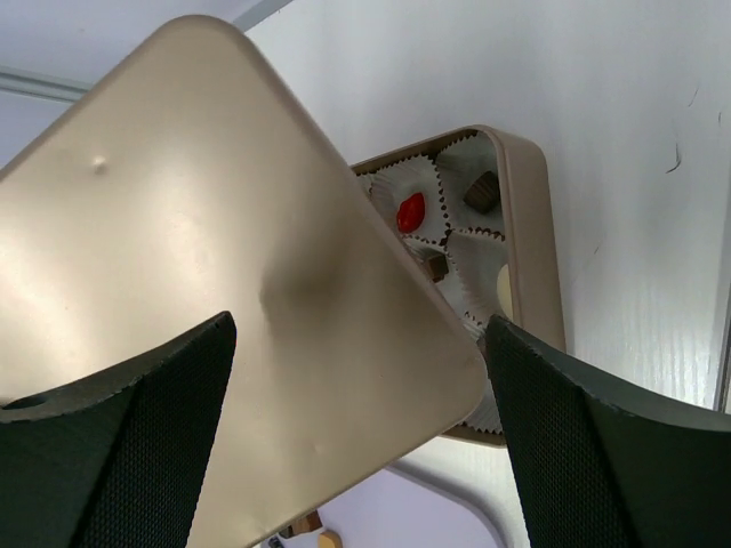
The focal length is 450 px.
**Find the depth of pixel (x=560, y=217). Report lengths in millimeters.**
approximately 272 mm

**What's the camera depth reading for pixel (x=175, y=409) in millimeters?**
approximately 102 mm

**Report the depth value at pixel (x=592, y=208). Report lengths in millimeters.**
approximately 259 mm

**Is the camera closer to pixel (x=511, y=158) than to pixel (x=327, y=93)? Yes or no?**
yes

